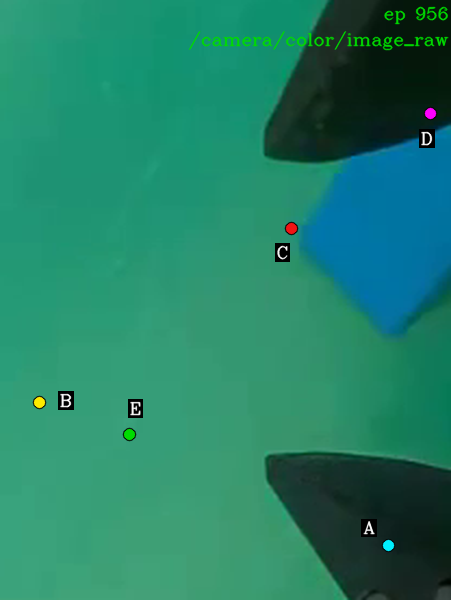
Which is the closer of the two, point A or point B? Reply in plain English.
Point A is the nearer one.
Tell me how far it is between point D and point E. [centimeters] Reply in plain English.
Best guess: 10.5 centimeters.
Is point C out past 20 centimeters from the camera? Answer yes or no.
No.
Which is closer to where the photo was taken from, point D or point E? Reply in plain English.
Point D is nearer.
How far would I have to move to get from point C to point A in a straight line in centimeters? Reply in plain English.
Estimated: 10.6 centimeters.
